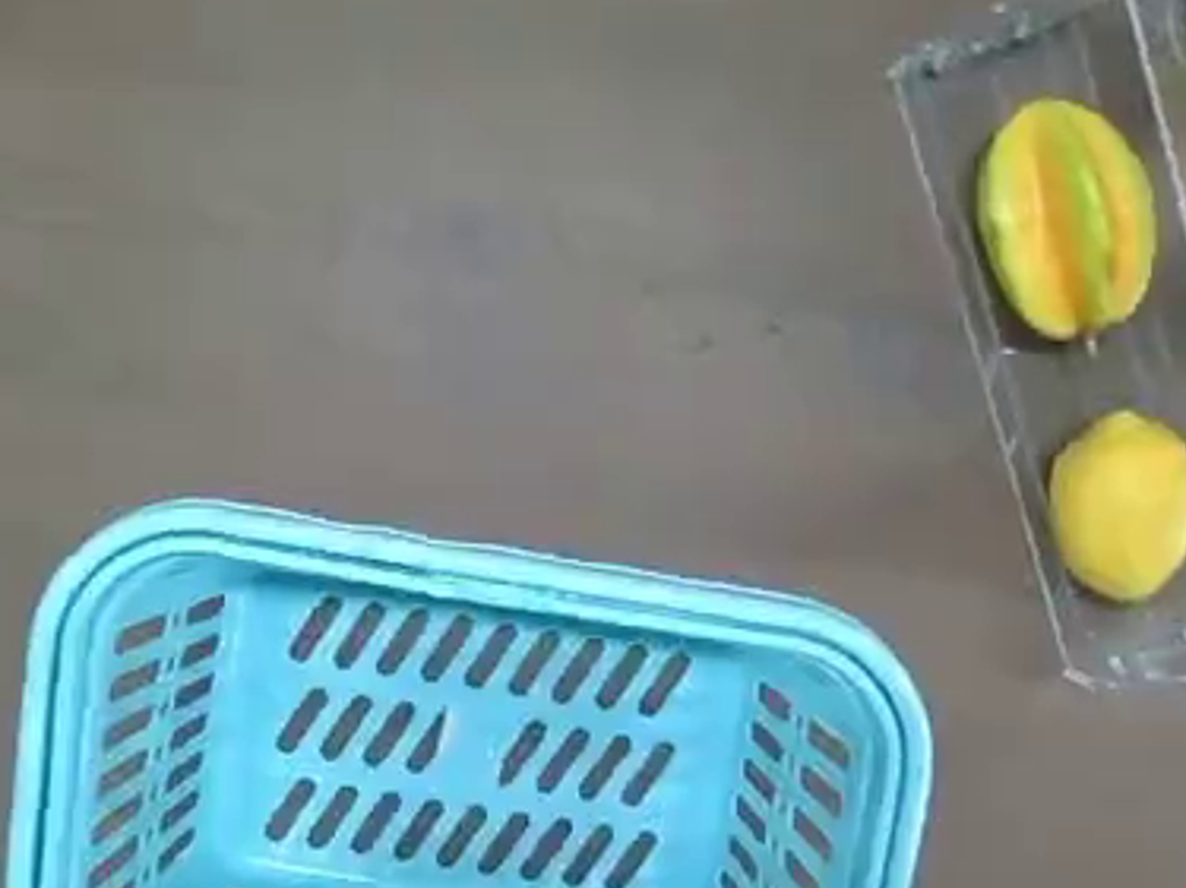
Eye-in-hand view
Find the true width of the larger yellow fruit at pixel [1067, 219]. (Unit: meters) Something like 0.071 meters.
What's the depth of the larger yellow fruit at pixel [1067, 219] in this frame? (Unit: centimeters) The larger yellow fruit at pixel [1067, 219] sits about 52.3 centimeters away.
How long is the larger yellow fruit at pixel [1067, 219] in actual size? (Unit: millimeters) 103 millimeters.
